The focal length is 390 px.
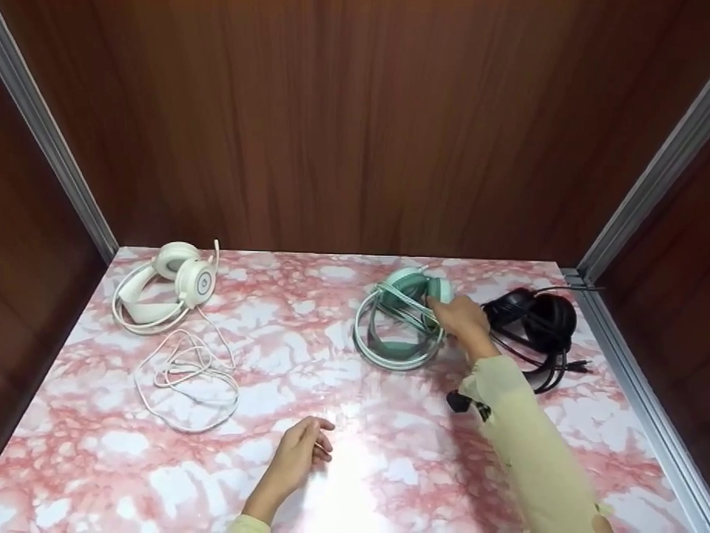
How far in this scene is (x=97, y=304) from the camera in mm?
820

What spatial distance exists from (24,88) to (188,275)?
44.2 cm

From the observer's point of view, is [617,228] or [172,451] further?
[617,228]

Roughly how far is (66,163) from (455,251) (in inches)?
35.33

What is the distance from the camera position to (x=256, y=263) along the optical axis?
94.0 cm

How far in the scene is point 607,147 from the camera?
2.649 feet

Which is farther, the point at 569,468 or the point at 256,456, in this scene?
the point at 256,456

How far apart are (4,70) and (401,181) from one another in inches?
29.65

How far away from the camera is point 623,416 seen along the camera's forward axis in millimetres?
755

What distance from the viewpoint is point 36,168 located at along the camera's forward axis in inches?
27.31

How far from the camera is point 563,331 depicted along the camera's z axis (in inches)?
30.72

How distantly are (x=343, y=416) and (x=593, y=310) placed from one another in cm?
62.7

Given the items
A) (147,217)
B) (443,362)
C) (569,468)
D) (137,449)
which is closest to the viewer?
(569,468)

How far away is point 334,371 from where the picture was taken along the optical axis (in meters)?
0.761

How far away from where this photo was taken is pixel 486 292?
3.054 ft

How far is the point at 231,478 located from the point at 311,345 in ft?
0.925

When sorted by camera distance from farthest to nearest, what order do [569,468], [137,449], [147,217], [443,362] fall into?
[147,217]
[443,362]
[137,449]
[569,468]

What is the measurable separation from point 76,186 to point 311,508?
79.5 centimetres

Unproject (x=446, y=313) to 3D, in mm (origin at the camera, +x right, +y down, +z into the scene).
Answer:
(149, 79, 677)

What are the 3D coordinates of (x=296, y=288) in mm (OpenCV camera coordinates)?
(-138, 52, 895)

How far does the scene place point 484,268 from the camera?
988 millimetres

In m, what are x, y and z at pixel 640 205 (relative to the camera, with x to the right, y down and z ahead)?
(0.575, -0.122, 0.877)

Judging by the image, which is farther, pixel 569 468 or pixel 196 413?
pixel 196 413
